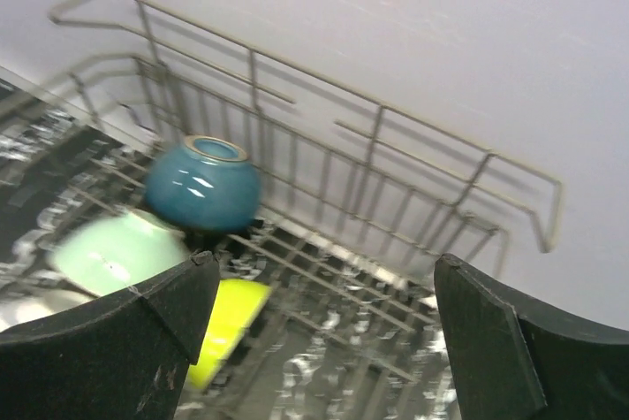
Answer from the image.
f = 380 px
Q1. Under 20 centimetres from my fingertips to the green bowl near <124, 248>?
[A] Yes
[B] No
A1. B

Q2. How far to the side of the end effector does the yellow-green bowl near <243, 294> lie?
[A] left: 8 centimetres
[B] right: 8 centimetres
A2. A

Q3. how far ahead along the gripper direction is the yellow-green bowl near <243, 294>
[A] 16 centimetres
[B] 8 centimetres
A3. B

